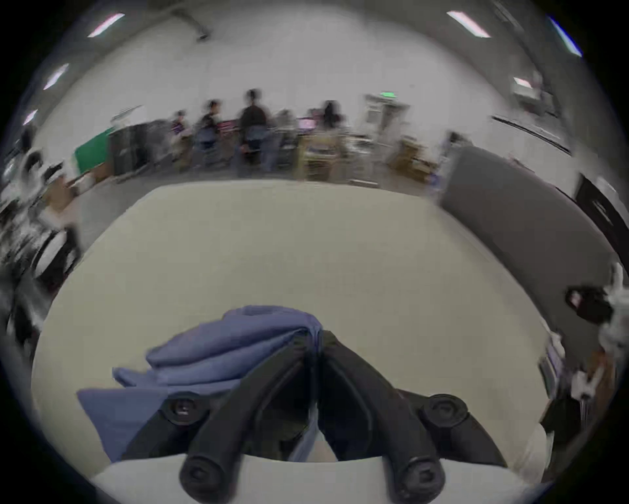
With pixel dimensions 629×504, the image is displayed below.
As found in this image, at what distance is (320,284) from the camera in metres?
0.455

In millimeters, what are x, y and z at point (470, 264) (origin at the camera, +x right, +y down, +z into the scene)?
(661, 48, 613)

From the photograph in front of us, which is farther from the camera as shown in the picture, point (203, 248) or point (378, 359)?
point (203, 248)

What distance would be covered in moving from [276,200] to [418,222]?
2.295 feet

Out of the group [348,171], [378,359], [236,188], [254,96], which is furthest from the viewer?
[348,171]

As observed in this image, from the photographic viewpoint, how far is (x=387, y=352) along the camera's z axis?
32.6 cm

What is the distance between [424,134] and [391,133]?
130.7 cm

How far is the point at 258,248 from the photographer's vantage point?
0.535 meters

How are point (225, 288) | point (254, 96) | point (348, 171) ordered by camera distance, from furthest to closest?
point (348, 171)
point (254, 96)
point (225, 288)

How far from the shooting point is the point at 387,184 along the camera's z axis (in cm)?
354.0

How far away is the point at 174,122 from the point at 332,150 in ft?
12.029

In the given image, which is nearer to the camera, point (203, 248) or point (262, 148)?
point (203, 248)

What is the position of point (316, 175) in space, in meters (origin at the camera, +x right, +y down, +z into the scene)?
(0.035, -1.400, 3.164)

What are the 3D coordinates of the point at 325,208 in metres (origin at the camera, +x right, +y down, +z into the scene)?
(0.046, -0.198, 0.806)

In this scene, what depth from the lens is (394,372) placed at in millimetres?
292

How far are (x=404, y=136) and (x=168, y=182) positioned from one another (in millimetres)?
6709

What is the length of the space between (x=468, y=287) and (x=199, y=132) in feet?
11.436

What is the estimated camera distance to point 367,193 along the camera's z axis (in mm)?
1065

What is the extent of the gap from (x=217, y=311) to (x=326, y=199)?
0.707 m

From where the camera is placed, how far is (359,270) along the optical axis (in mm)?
510

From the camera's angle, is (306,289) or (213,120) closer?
(306,289)

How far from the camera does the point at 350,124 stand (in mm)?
4721

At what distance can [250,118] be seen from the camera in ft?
6.700
